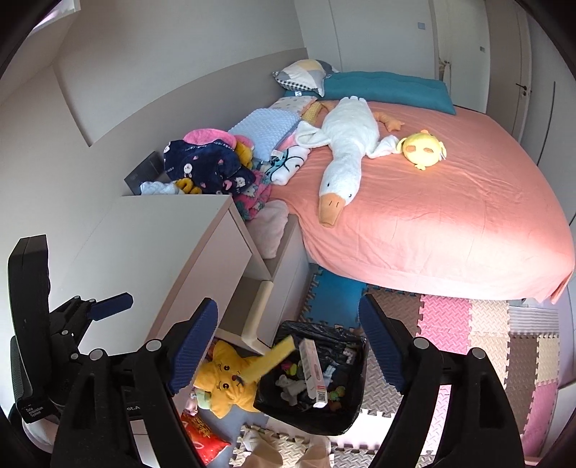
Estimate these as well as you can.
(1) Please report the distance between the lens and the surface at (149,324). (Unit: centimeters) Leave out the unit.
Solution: 26.9
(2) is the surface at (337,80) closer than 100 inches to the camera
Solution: yes
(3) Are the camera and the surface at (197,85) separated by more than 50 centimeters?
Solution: yes
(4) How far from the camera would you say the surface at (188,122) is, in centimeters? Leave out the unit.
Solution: 80.0
